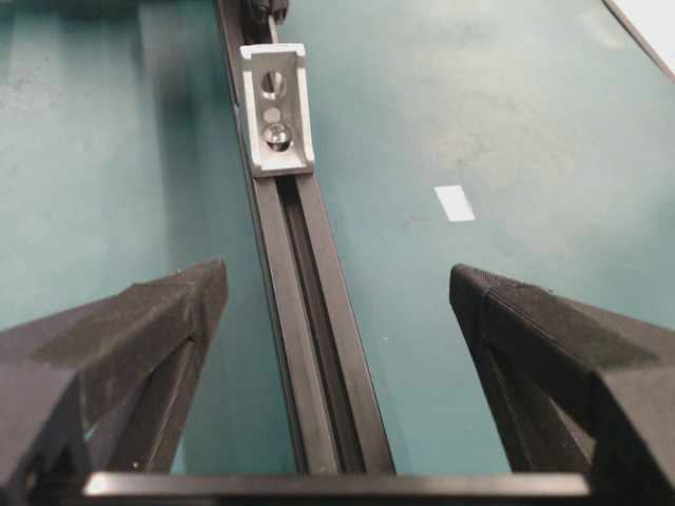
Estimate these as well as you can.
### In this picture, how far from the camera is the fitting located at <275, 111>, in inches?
8.2 in

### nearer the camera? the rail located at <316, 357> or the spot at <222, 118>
the rail located at <316, 357>

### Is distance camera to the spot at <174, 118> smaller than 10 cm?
no

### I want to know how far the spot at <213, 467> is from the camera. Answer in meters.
0.177 m

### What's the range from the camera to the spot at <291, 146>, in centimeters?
20.4 cm

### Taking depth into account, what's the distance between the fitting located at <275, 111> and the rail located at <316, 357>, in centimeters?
8.3 cm

